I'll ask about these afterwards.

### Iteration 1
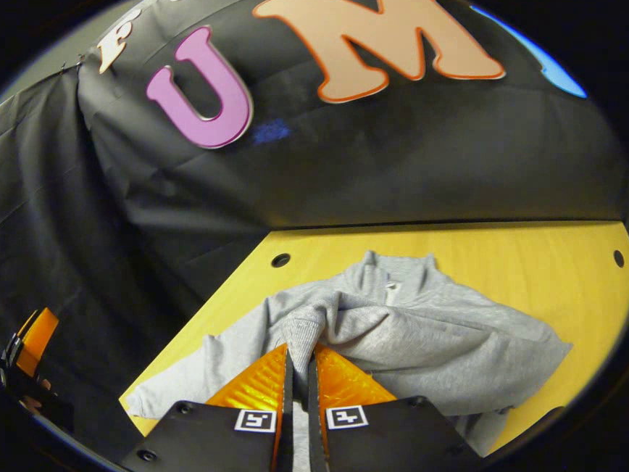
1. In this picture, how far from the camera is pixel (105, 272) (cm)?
The range from the camera to pixel (105, 272) is 59 centimeters.

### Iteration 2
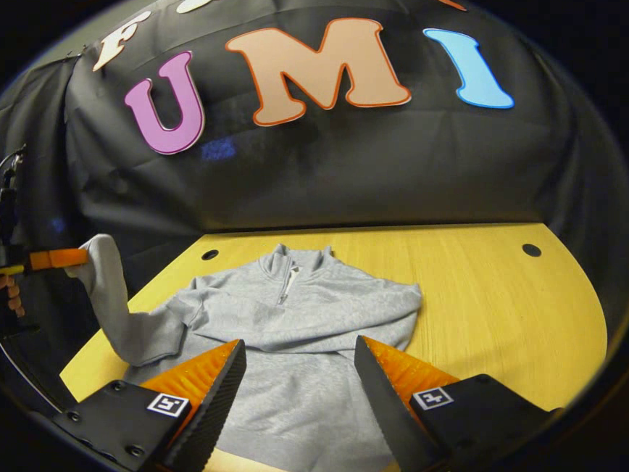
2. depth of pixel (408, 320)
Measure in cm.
Pixel (408, 320) has a depth from the camera of 28 centimeters.
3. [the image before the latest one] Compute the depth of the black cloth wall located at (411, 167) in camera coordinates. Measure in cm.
From the lens, the black cloth wall located at (411, 167) is about 41 centimeters away.
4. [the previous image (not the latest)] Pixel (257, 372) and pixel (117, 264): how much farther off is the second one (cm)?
Behind pixel (257, 372), at a greater camera distance, sits pixel (117, 264), by 55 centimeters.
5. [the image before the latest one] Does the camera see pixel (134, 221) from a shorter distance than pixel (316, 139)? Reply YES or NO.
NO
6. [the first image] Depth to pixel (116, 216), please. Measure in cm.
From the lens, pixel (116, 216) is about 60 centimeters away.
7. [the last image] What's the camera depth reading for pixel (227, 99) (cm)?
From where the picture was taken, pixel (227, 99) is about 46 centimeters away.
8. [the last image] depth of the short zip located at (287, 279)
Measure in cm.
The distance between the camera and the short zip located at (287, 279) comes out to 43 centimeters.
